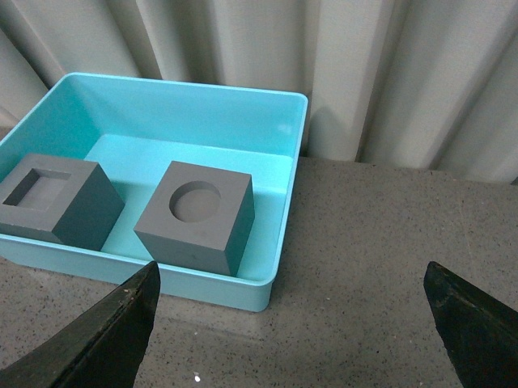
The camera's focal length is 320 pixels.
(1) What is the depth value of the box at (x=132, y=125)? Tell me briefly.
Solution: 470 millimetres, roughly.
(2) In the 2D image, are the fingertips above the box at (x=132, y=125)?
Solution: No.
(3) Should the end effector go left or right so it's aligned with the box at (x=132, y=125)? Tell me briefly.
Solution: Left!
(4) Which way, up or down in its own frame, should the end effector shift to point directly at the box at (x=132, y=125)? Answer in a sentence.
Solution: Go down.
